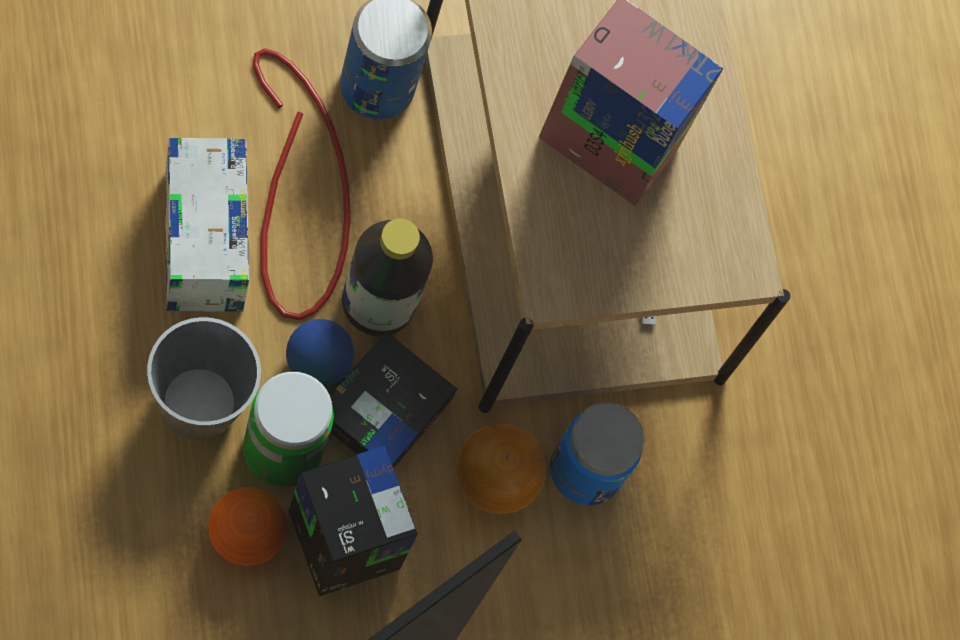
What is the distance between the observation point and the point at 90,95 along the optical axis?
2273 mm

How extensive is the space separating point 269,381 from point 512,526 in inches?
10.08

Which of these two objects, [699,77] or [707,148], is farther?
[707,148]

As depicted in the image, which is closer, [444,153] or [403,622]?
[403,622]

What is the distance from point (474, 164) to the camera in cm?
228.7

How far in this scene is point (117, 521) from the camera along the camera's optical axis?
7.075 ft

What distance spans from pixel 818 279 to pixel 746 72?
202 mm

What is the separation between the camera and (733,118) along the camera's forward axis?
6.931ft

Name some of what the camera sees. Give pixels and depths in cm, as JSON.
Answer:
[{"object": "ball", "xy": [321, 351], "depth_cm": 217.0}, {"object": "can", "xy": [385, 57], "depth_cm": 219.1}]

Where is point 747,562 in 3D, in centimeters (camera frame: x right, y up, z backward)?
(22.4, -20.3, -222.4)

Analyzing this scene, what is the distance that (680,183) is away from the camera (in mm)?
2088

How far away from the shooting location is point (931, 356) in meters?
2.31

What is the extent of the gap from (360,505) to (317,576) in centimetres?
10.2

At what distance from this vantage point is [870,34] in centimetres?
240.2

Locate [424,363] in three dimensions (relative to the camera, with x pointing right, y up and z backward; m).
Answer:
(-0.046, -0.036, -2.207)

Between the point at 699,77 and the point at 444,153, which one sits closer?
the point at 699,77

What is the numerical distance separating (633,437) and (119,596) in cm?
43.4

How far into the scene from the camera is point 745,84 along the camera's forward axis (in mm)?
2368
